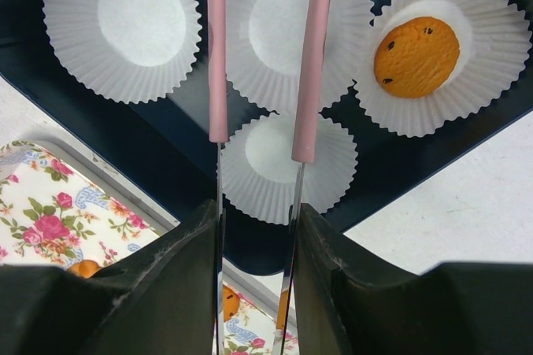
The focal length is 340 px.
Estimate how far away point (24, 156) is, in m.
0.23
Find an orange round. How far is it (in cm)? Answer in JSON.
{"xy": [416, 55], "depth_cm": 17.9}
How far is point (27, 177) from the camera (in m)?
0.24
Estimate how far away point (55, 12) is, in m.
0.16
